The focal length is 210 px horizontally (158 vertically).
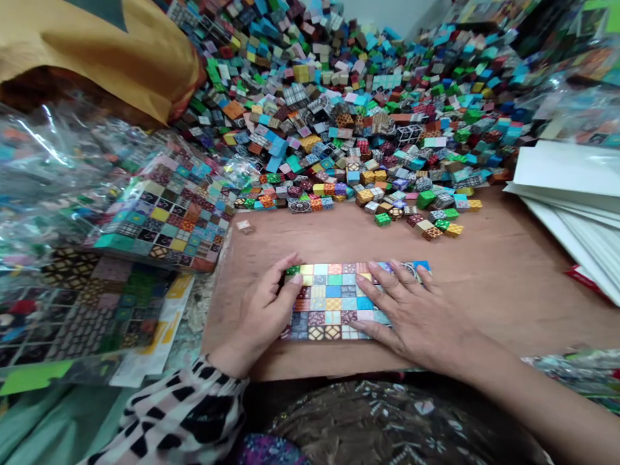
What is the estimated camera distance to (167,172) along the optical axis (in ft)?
1.028

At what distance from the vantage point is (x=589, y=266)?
0.224 m

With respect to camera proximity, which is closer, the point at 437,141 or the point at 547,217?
the point at 547,217

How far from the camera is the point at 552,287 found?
0.231 meters

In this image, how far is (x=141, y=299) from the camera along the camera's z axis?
30.7cm

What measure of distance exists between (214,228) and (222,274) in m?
0.103

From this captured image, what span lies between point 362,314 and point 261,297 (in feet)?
0.410

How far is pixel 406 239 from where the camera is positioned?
1.047 feet

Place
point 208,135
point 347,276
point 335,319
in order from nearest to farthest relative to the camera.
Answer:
1. point 335,319
2. point 347,276
3. point 208,135

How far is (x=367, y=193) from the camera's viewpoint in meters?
0.342

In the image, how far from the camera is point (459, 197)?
1.079 feet

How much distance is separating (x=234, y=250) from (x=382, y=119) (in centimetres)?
40.2

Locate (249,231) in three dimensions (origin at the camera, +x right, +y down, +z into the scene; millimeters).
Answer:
(-106, -3, 385)

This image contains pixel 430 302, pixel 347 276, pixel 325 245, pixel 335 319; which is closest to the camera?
pixel 430 302

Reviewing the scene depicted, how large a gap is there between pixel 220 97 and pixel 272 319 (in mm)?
625

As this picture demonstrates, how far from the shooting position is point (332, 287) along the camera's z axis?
274mm

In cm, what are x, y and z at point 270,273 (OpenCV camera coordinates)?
(-4.6, 6.7, 25.7)

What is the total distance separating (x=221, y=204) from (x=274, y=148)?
16.9 centimetres

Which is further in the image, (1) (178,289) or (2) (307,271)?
(1) (178,289)

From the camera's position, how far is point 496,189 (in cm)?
34.4

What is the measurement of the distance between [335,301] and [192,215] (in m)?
0.268

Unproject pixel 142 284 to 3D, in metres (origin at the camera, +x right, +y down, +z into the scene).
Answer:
(-0.228, 0.096, 0.316)
